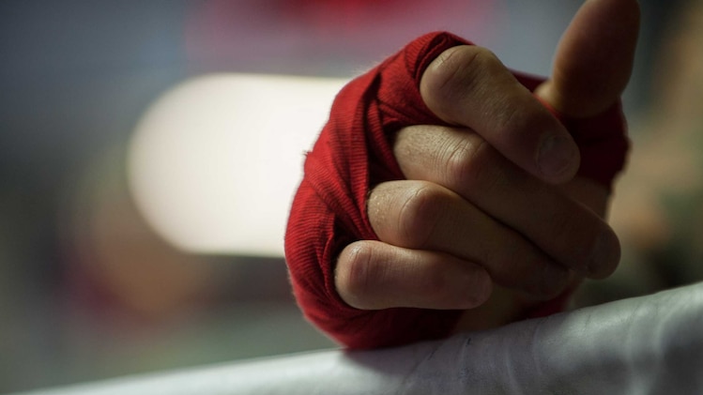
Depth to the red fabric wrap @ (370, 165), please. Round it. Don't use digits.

twenty-six centimetres

